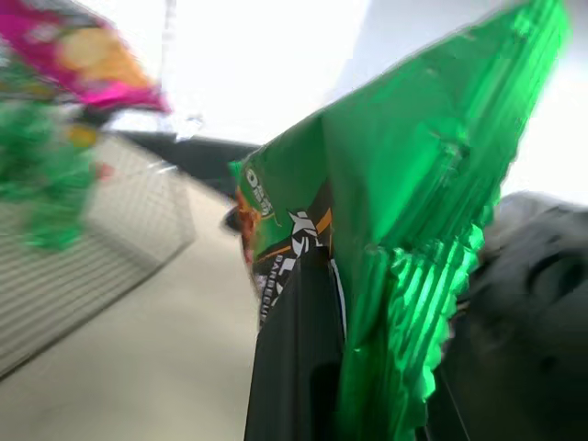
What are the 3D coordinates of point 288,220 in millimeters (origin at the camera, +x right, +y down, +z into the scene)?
(-2, -1, 114)

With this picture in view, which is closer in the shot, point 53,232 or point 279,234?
point 279,234

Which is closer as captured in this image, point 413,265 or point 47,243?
point 413,265

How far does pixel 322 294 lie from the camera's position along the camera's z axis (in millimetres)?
70

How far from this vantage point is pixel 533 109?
0.066 m

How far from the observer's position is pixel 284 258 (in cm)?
11.7

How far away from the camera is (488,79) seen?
0.202 ft

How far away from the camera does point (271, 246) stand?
127mm

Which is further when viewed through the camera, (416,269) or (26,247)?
(26,247)

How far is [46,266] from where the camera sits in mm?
425

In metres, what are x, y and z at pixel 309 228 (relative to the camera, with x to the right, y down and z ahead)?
(0.005, 0.001, 0.103)

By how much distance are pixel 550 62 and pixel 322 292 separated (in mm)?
60

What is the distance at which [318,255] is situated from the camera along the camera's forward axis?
0.081 meters

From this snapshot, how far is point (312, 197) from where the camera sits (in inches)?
3.93

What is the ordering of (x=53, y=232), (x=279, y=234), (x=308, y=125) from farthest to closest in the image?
1. (x=53, y=232)
2. (x=279, y=234)
3. (x=308, y=125)

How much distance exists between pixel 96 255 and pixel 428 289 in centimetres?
50.9

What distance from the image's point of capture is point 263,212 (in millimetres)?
132

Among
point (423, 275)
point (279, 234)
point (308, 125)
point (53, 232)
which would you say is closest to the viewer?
point (423, 275)

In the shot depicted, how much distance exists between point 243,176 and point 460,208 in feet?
0.331

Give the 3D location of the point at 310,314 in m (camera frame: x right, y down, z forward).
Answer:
(0.003, 0.017, 0.066)

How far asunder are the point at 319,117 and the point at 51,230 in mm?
455
